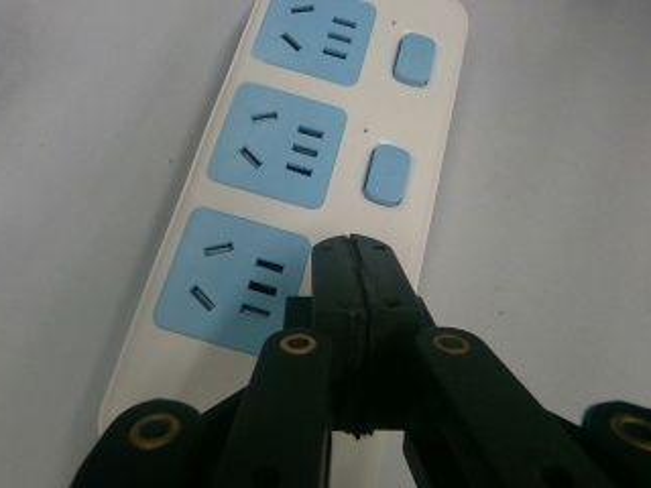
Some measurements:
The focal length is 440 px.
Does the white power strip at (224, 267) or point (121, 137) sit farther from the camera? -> Point (121, 137)
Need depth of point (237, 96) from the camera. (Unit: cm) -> 13.1 centimeters
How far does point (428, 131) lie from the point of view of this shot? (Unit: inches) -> 5.4 inches
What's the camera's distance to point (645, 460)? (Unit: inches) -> 2.1 inches
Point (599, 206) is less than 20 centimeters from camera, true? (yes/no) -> Yes
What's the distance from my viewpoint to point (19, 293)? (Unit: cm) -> 13.8 centimeters
